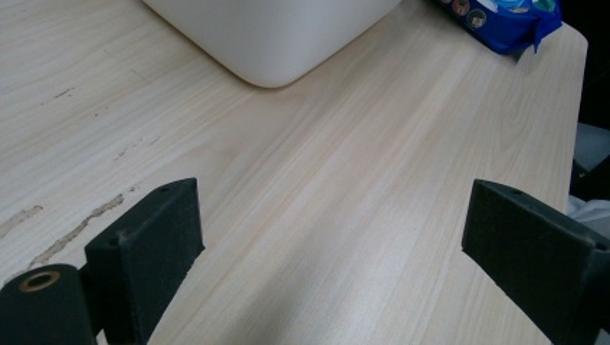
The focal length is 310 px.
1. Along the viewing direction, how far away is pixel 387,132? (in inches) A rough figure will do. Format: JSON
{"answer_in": 10}
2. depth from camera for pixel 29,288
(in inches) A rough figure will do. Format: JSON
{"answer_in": 2}
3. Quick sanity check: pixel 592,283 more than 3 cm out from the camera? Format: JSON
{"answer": true}
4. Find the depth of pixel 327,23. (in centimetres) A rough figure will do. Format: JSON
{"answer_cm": 23}
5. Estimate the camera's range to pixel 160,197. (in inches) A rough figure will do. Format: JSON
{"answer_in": 3}
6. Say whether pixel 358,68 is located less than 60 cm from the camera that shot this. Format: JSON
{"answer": true}
